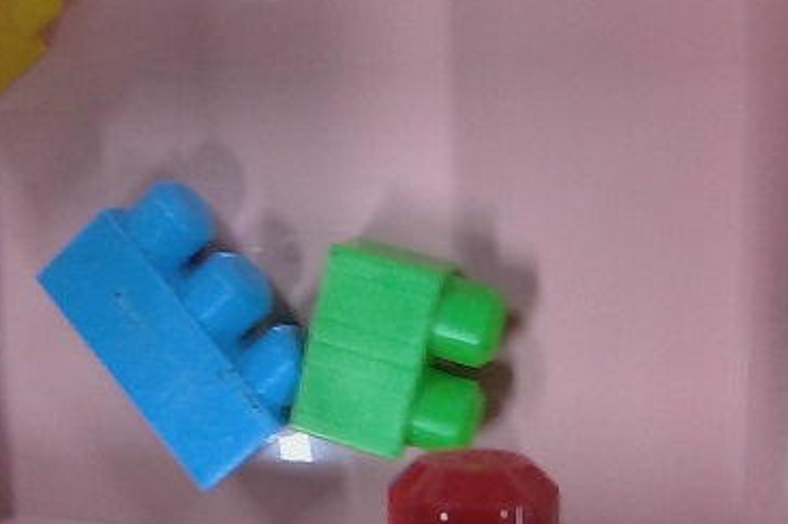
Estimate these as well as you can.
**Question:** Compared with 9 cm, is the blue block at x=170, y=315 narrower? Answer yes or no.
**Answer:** yes

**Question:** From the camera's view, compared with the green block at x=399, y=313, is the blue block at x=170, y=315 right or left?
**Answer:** left

